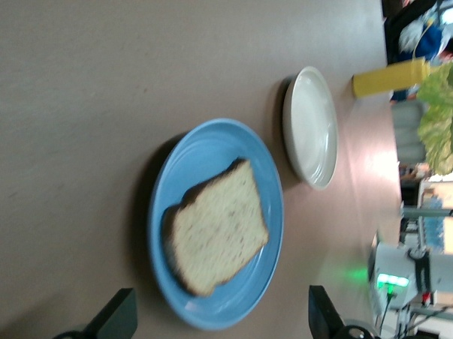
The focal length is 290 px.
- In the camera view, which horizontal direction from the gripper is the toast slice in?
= left
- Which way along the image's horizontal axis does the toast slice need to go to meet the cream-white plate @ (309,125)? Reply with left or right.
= right
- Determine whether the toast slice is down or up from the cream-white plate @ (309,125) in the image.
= down
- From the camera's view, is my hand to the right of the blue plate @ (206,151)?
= Yes
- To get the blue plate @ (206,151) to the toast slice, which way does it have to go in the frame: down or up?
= down
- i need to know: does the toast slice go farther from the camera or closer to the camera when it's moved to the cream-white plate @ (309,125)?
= farther
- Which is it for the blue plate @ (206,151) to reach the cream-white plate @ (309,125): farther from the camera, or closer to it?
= farther
